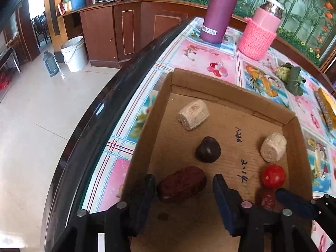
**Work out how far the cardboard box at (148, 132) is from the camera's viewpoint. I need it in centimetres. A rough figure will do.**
13 cm

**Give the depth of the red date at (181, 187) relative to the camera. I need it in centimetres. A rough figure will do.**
11 cm

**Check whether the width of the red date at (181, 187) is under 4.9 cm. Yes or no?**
yes

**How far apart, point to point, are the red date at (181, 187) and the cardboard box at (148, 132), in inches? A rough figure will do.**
2 in

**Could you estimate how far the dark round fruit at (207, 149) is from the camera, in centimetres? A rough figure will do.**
14 cm

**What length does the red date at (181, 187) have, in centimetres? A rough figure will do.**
4 cm

